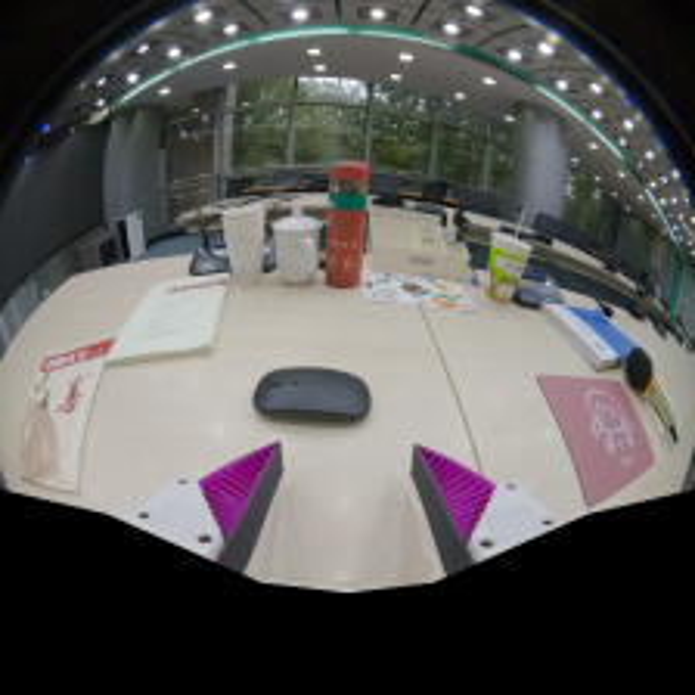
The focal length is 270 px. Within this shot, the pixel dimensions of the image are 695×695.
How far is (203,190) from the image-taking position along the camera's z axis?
387.9 centimetres

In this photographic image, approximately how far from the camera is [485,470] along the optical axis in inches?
7.99

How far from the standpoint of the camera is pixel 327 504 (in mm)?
179

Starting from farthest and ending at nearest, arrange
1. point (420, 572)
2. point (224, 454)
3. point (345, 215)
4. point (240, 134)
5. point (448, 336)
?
point (240, 134) > point (345, 215) > point (448, 336) > point (224, 454) > point (420, 572)

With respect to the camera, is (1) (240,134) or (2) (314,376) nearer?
(2) (314,376)

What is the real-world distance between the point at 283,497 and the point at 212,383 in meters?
0.15

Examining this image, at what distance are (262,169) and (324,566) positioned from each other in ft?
17.95

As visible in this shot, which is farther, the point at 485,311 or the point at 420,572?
the point at 485,311

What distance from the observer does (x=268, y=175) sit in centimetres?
417.2

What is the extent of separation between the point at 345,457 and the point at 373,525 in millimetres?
65

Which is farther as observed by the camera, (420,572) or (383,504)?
(383,504)

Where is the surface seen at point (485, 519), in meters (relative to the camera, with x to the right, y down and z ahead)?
(0.050, 0.063, 0.074)

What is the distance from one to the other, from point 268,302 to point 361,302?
0.497ft

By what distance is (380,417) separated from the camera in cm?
25.3

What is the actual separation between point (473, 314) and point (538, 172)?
163.49 inches

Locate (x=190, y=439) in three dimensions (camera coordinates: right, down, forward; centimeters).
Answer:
(-14.5, 8.6, 21.0)

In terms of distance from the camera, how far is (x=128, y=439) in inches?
7.55

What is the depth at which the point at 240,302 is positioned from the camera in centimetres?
42.0

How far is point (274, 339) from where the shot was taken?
0.34 metres

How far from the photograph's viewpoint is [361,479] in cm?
19.8

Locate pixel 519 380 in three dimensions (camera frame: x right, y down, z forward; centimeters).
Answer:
(22.6, 4.4, 30.4)

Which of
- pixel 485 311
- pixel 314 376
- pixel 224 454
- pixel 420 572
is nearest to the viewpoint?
pixel 420 572

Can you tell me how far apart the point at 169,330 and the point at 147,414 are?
5.71 inches
